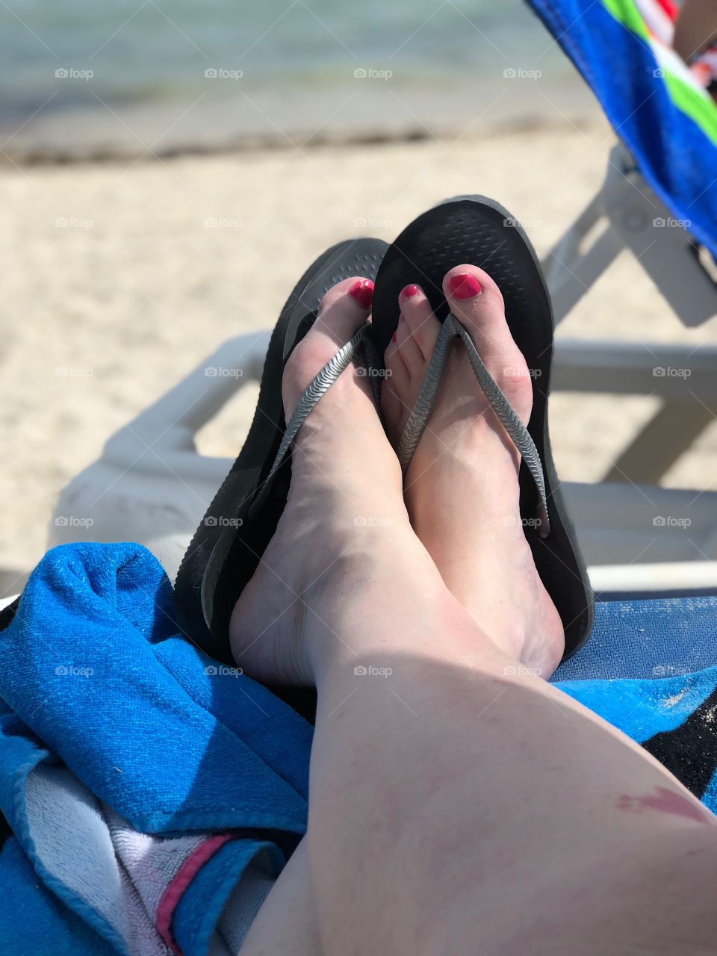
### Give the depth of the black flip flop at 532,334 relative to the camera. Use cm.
71.4

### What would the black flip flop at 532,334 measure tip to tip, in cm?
24.0

